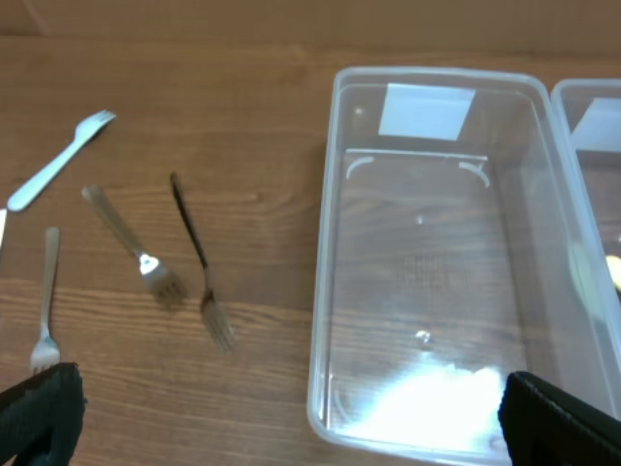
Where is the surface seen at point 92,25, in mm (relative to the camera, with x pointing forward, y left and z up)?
(576, 300, 284)

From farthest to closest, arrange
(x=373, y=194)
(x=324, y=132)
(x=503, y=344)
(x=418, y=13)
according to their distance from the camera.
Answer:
(x=418, y=13)
(x=324, y=132)
(x=373, y=194)
(x=503, y=344)

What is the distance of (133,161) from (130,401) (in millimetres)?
257

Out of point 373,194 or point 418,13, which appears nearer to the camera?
point 373,194

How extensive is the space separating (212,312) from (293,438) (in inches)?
4.86

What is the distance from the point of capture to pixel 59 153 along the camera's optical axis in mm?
474

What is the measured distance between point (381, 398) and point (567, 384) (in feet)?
0.460

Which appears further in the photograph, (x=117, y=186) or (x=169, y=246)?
(x=117, y=186)

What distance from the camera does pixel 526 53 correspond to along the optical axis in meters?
0.562

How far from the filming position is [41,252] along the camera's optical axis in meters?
0.405

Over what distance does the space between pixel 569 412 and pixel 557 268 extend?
11.79 inches

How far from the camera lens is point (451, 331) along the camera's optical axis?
14.43 inches

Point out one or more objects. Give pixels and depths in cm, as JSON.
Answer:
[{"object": "metal fork", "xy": [157, 275], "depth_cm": 39.0}]

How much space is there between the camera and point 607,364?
267 millimetres

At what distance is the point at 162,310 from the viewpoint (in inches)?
14.77

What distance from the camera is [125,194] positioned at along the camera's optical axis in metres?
0.443

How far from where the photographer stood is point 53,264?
1.306 ft

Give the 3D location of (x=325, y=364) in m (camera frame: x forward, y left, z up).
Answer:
(0.351, -0.012, -0.107)
